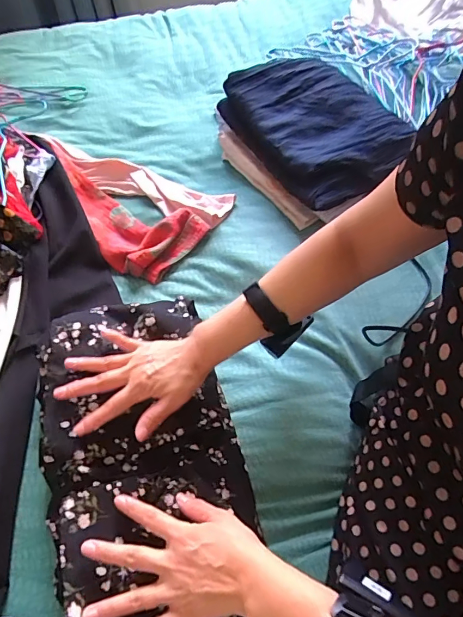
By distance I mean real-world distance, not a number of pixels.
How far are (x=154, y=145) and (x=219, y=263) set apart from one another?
13.18 inches

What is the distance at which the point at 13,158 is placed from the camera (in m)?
0.75

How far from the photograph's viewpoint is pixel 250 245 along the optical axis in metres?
0.69

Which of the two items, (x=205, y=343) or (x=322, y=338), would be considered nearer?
(x=205, y=343)

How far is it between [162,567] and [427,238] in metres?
0.39

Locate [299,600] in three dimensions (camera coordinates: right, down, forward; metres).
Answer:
(0.055, 0.238, 0.343)

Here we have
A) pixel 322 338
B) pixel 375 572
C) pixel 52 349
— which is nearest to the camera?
pixel 375 572

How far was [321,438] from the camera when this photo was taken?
54.0 centimetres

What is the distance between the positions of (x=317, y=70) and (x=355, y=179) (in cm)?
25.1

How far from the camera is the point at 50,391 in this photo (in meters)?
0.48

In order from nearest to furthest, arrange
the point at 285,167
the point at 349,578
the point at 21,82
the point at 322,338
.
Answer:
the point at 349,578 < the point at 322,338 < the point at 285,167 < the point at 21,82

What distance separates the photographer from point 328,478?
0.53 meters

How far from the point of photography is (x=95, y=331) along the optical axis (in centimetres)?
55.1

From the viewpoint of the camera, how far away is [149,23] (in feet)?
3.71

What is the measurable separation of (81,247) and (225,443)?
41.9 centimetres

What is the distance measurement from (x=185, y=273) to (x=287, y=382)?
237 millimetres

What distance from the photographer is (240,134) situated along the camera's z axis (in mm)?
787

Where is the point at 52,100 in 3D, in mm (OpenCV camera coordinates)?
(-397, -459, 934)

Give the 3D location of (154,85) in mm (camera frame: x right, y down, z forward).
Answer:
(-179, -517, 979)

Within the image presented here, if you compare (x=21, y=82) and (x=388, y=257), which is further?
(x=21, y=82)

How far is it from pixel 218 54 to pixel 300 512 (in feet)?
3.39

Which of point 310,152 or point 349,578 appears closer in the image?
point 349,578

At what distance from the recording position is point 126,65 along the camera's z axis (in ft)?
3.37
